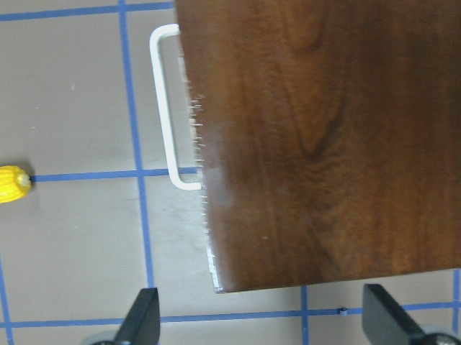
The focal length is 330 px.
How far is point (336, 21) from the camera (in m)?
0.28
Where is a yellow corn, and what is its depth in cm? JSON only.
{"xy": [15, 181], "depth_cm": 47.5}
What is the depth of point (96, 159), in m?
0.51
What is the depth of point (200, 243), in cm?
52.0
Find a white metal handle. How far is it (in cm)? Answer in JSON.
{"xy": [168, 30], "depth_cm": 33.1}
